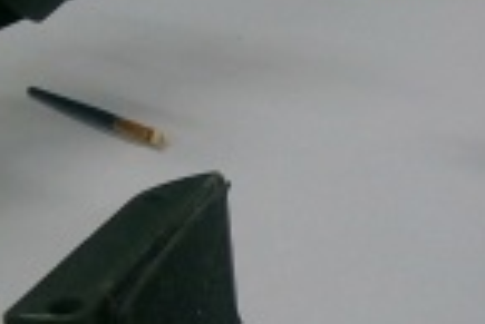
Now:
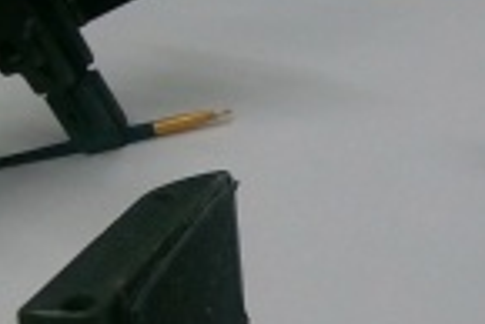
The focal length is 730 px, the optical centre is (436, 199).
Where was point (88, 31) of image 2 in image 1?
[61, 13]
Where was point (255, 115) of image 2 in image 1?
[233, 104]
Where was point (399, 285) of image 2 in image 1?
[377, 278]
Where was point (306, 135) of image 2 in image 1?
[284, 125]
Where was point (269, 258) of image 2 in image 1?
[245, 248]
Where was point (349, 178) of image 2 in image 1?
[328, 170]
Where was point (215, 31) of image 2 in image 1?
[192, 18]
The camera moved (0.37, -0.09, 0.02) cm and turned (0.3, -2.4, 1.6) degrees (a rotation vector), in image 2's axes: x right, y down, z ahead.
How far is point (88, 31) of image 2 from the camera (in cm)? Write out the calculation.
In image 1: (61, 13)
Lens distortion: small
Without the rotation = (61, 13) rotated by (-0.3, 2.4, -1.6) degrees = (94, 31)
Parallax in x = 94 − 88 = 6 px, too small to triangulate
Estimated depth ≈ 57.6 cm
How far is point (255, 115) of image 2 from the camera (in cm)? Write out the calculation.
In image 1: (233, 104)
Lens distortion: small
Without the rotation = (233, 104) rotated by (-0.3, 2.4, -1.6) degrees = (263, 114)
Parallax in x = 263 − 255 = 8 px, too small to triangulate
Estimated depth ≈ 39.5 cm
